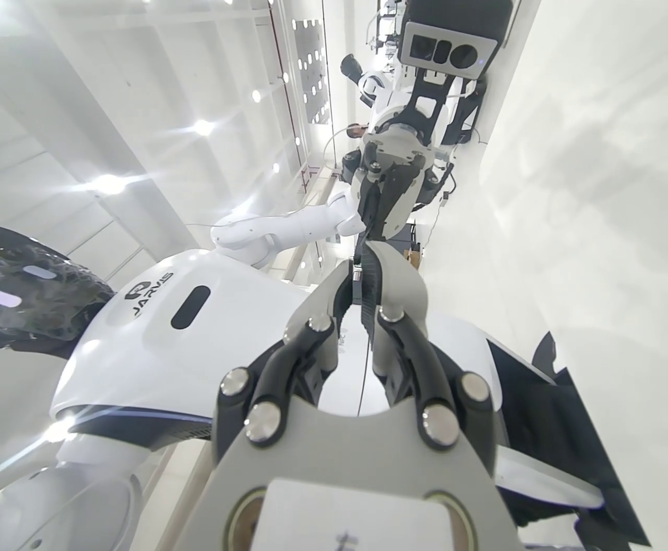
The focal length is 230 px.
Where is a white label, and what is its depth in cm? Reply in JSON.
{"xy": [314, 517], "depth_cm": 4.7}
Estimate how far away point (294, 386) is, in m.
0.07
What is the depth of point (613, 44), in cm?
22.9
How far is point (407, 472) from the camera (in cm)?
5.2
